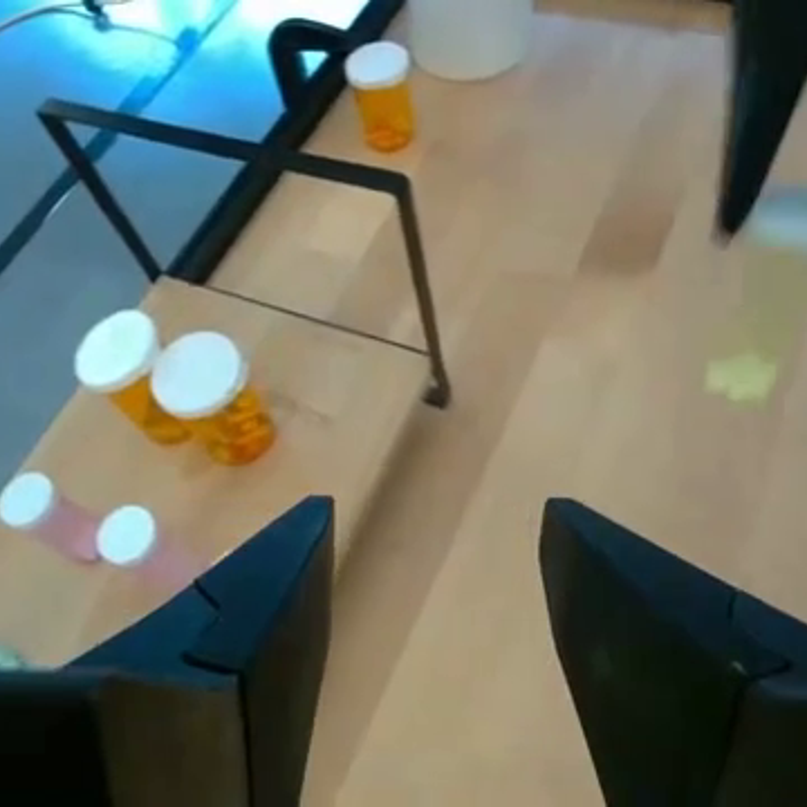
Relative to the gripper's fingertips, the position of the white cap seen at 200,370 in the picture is higher.
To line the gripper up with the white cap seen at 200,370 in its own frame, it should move 94 mm to the left and 45 mm down.
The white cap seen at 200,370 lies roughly 258 mm from the fingertips.
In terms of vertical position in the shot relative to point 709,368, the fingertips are further down.
